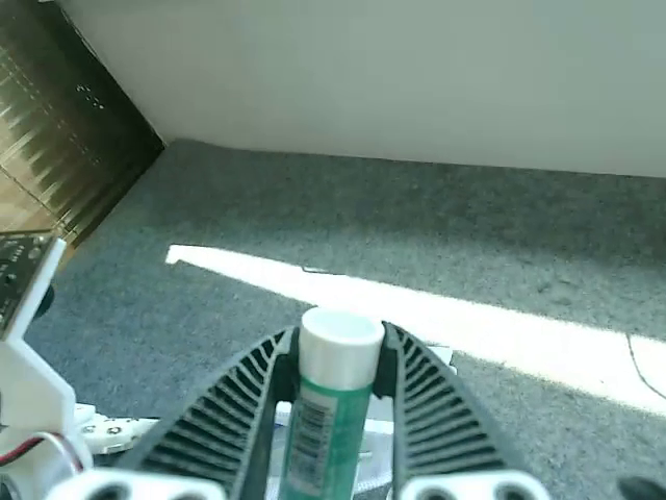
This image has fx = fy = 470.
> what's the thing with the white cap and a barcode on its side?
It looks like a green glue stick or a similar small capped tube.
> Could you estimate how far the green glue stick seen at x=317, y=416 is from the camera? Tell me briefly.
11.9 cm, roughly.
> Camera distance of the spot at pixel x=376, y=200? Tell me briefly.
That's 52.9 cm.
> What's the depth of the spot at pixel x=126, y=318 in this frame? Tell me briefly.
Approximately 54.5 cm.
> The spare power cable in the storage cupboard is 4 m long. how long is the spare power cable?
4 m
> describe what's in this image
A gripper with ribbed black fingers holds a green and white tube over a grey carpet, with a strip of sunlight across the floor and a pale wall behind.
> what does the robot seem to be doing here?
gripping and holding a small item
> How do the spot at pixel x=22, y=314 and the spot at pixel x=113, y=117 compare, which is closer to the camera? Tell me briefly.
The closer one is the spot at pixel x=22, y=314.
